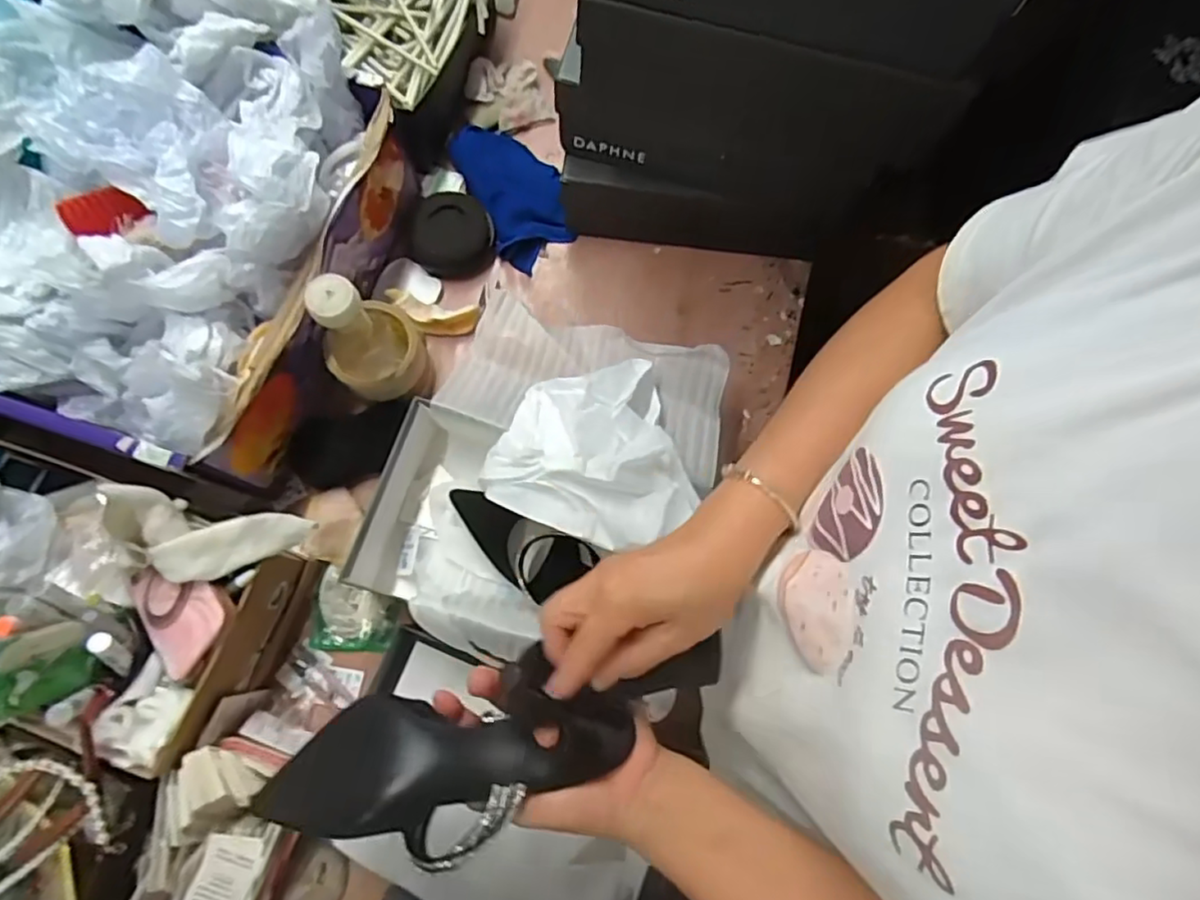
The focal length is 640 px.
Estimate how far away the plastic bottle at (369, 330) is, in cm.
57.1
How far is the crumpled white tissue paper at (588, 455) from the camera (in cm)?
54.0
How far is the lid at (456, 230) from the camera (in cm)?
70.5
